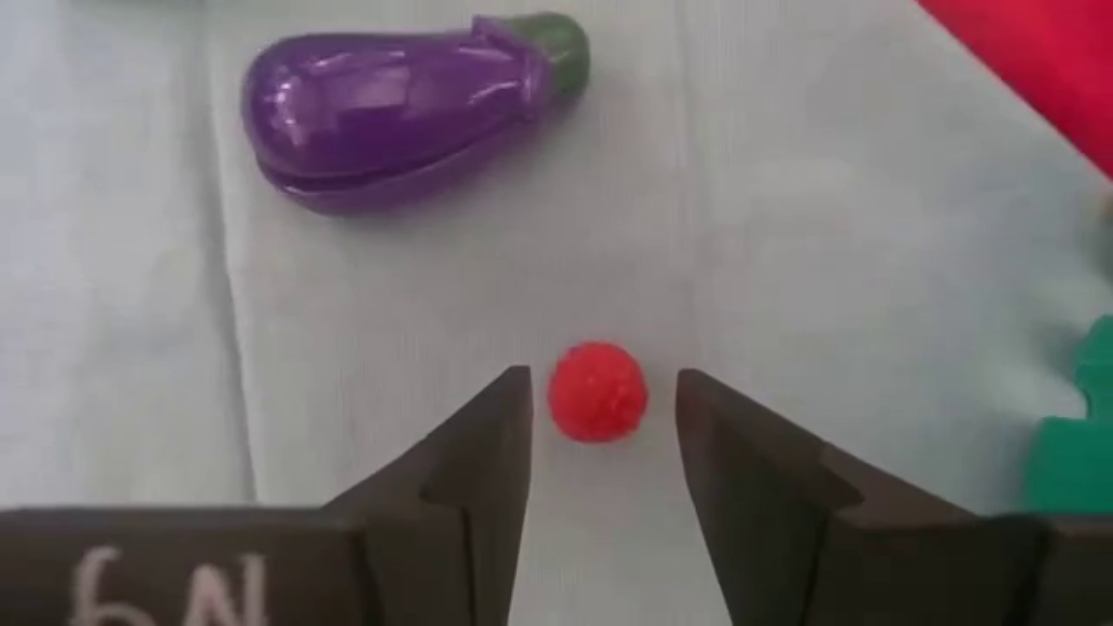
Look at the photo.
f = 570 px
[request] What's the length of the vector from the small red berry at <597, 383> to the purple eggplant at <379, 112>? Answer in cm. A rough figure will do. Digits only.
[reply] 7
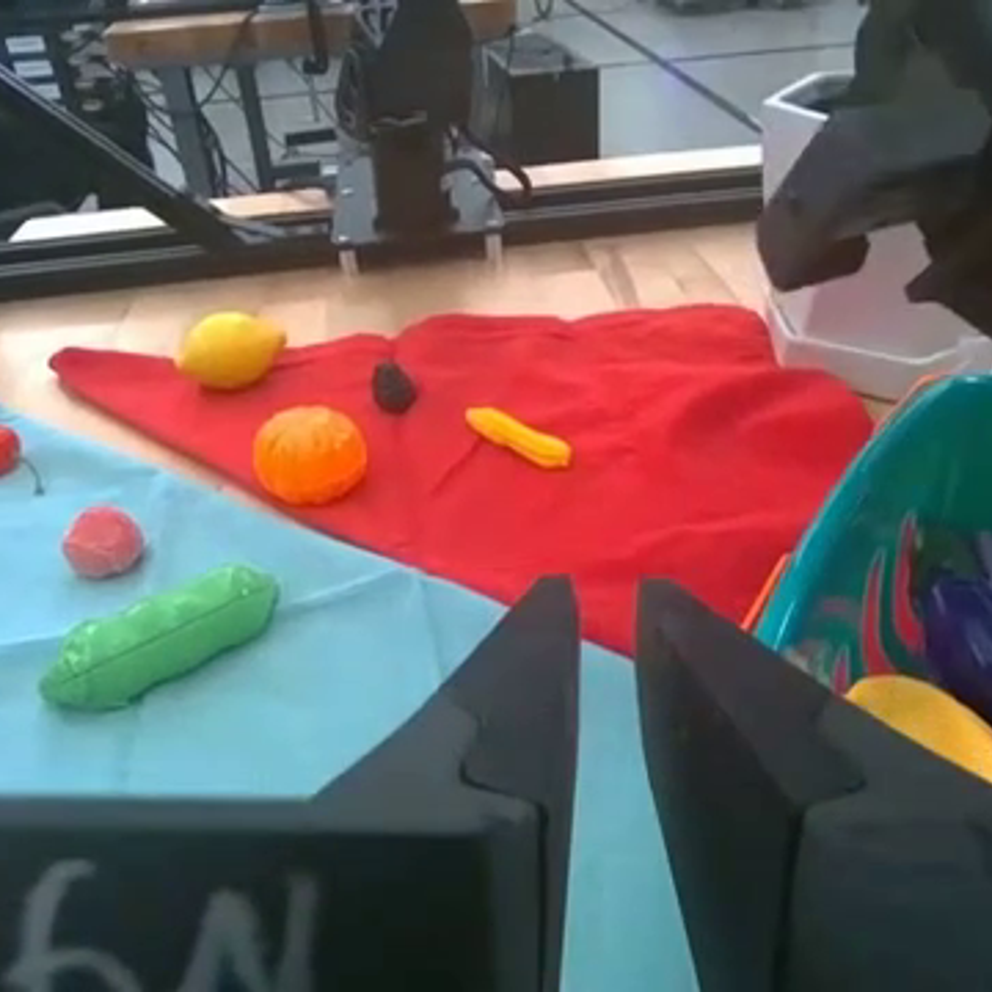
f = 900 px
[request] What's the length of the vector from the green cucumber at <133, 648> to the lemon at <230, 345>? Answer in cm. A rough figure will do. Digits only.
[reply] 22
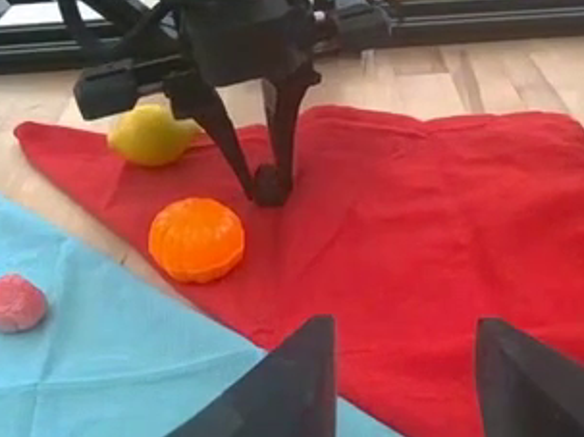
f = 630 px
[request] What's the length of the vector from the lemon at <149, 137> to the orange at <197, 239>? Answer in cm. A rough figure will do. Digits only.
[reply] 12
